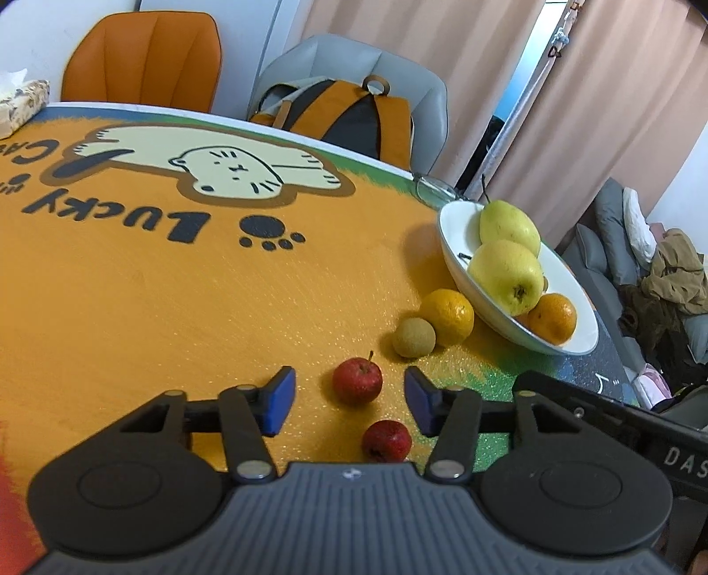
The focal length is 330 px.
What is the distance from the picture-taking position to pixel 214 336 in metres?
0.173

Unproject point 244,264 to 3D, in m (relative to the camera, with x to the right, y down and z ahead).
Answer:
(-0.073, -0.021, 0.218)

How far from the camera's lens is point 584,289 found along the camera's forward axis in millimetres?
1531

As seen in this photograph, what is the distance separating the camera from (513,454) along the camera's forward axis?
2.37 inches

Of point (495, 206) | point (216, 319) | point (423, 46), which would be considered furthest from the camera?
point (423, 46)

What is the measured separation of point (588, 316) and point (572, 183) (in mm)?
1687

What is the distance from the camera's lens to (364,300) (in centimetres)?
23.6

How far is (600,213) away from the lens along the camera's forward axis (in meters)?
1.574

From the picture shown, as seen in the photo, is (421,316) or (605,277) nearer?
(421,316)

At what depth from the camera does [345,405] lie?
173mm

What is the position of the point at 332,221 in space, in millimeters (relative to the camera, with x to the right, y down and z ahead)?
(-17, -66, 292)

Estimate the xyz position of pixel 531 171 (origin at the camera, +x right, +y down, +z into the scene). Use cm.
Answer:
(94.0, -64.6, 144.6)

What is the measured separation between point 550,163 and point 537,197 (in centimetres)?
21.3

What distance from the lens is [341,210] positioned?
1.017ft

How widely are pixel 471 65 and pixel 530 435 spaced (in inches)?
62.11

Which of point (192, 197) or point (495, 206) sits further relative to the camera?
point (495, 206)

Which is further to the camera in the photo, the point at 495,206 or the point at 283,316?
the point at 495,206

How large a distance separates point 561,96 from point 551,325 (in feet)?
5.252

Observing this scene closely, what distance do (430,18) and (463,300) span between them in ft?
4.705

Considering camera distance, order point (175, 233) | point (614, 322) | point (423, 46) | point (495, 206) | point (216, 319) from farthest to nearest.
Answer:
point (614, 322) > point (423, 46) > point (495, 206) > point (175, 233) > point (216, 319)

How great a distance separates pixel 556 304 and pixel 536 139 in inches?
61.15

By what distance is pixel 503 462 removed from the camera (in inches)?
2.29

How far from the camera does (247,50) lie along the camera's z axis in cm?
74.9
